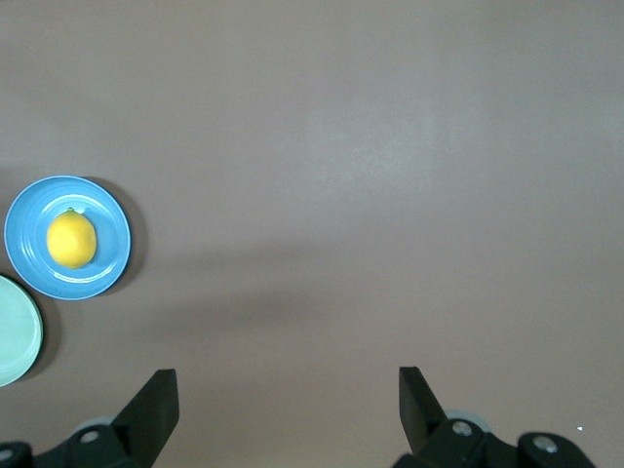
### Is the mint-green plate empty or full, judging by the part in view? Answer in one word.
Empty

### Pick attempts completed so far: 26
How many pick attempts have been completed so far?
26 pick attempts

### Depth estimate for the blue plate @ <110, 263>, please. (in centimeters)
About 60.5 cm

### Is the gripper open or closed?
The gripper is open.

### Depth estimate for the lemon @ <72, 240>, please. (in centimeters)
About 55.1 cm

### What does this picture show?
A yellow lemon sits on a blue plate beside a partly visible mint-green plate on a plain greyish surface, with two black gripper fingers at the bottom edge.

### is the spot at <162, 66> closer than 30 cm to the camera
No

